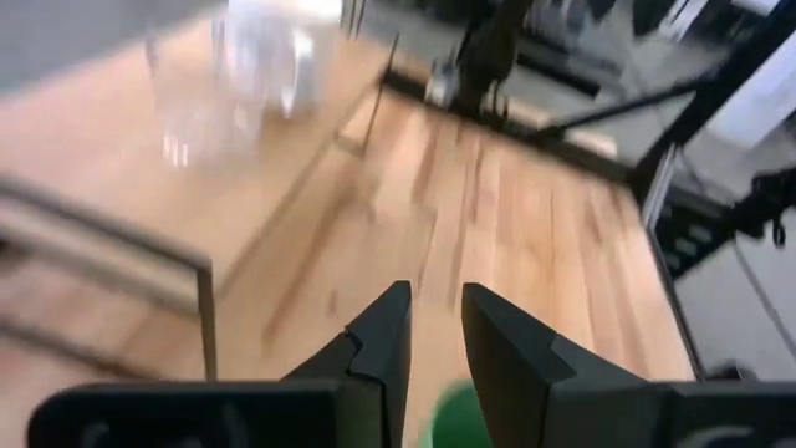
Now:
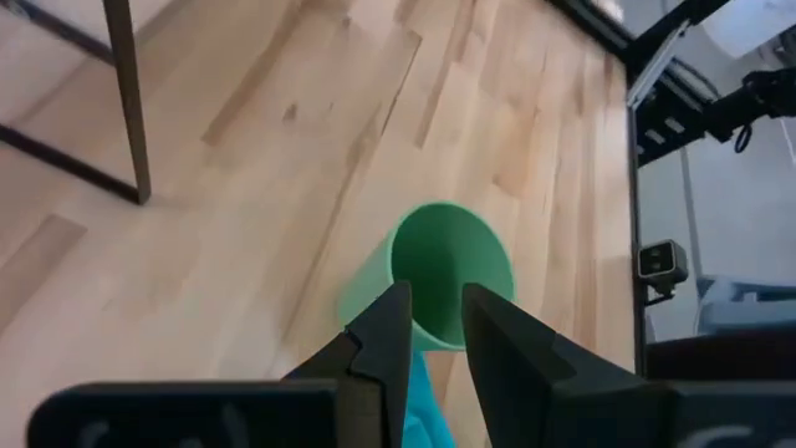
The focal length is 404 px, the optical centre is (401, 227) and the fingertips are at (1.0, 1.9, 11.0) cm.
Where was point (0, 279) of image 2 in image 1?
out of view
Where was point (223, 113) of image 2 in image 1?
[275, 313]
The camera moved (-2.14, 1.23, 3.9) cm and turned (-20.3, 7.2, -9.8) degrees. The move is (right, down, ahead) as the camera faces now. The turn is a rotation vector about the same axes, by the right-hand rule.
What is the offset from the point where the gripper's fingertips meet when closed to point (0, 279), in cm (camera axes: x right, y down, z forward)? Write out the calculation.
In image 1: out of view, so can't triangulate
Depth by eye ≈ 21.5 cm
Right of the camera ≈ -21.6 cm
Down from the camera ≈ 2.8 cm
From the fingertips = (right, down, depth) - fingertips = (-21.6, 2.8, 21.5) - (1.0, 1.9, 11.0) = (-22.6, 0.9, 10.5) cm
Between the fingers? no
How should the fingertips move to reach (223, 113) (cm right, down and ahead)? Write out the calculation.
In image 1: (275, 313)
Lens distortion: small
Without the rotation = (275, 313) rotated by (20.3, -7.2, 9.8) degrees = (216, 141)
Disparity in y = 141 - 113 = 28 px
Pixels from centre = 141 - 227 = -86 px
Depth = (focal length * move down - pixels from centre * move ahead) / disparity = (404 * 1.23 - (-86) * 3.9) / 28 = (496.92 - (-335.4)) / 28 = 832.32 / 28 = 29.7 cm
Right of the camera = (x - centre x) * depth / focal length = (223 - 401) * 29.7 / 404 = -13.1 cm
Down from the camera = (y - centre y) * depth / focal length = (113 - 227) * 29.7 / 404 = -8.4 cm
From the fingertips = (right, down, depth) - fingertips = (-13.1, -8.4, 29.7) - (1.0, 1.9, 11.0) = (-14.1, -10.3, 18.7) cm
Between the fingers? no
